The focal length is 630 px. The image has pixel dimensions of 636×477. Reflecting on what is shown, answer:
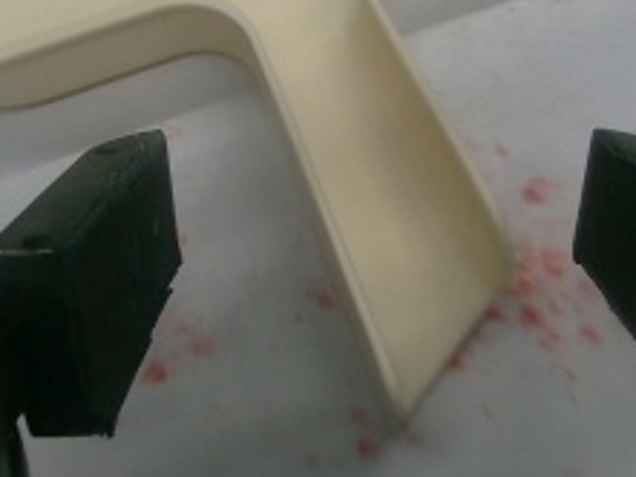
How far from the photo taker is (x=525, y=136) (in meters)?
0.127

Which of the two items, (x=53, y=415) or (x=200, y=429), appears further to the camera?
(x=200, y=429)

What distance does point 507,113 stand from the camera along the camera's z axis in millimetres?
129

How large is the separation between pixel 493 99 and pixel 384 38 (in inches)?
1.06

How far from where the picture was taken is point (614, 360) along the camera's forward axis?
0.370 feet

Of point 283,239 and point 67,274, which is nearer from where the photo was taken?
point 67,274

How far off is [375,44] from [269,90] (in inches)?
1.05

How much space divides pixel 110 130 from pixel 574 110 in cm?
9.8

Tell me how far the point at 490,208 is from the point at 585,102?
0.109 ft

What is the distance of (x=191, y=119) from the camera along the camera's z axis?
0.439ft

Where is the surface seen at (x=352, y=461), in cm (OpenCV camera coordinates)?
(0.6, 3.9, 11.0)

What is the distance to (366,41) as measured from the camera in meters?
0.137

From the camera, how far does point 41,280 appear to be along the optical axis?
0.067 metres

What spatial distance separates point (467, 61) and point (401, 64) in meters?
0.016

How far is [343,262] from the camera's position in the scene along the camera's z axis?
0.118 meters

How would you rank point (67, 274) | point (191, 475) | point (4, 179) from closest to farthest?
point (67, 274) < point (191, 475) < point (4, 179)

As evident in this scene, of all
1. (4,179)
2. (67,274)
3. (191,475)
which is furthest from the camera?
(4,179)

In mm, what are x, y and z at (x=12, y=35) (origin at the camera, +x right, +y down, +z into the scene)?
(-69, -46, 143)

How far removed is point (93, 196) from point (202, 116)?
61mm

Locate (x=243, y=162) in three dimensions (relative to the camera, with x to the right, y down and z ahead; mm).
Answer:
(-15, -16, 130)

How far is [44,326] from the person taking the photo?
0.225 ft

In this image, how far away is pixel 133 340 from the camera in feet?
0.269

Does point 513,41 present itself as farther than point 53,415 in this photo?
Yes
